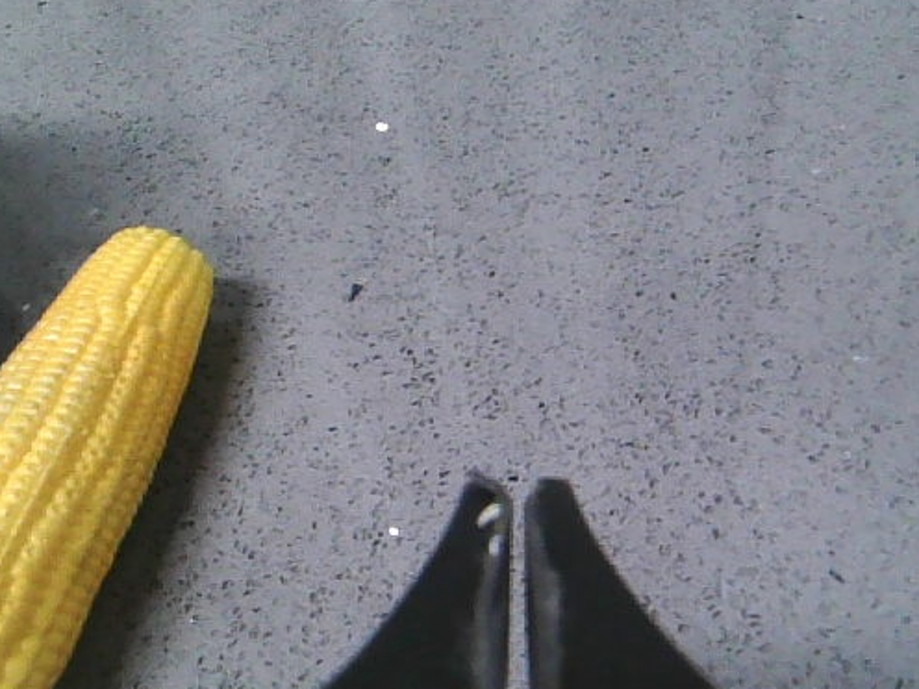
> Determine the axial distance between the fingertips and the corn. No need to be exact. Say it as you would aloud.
four inches
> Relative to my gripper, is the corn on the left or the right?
left
